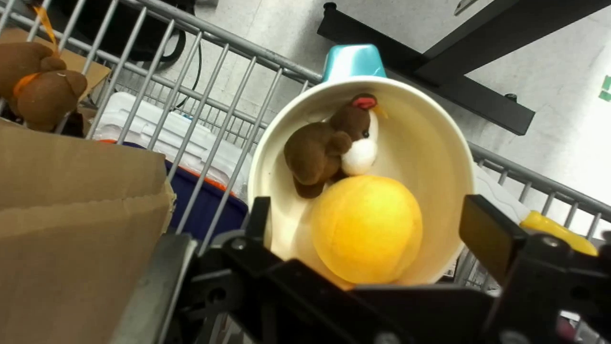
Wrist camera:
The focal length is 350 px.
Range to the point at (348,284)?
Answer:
approx. 0.197 m
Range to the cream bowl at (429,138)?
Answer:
approx. 0.204 m
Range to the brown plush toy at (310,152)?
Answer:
approx. 0.198 m
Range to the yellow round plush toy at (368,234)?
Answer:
approx. 0.184 m
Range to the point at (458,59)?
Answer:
approx. 0.728 m
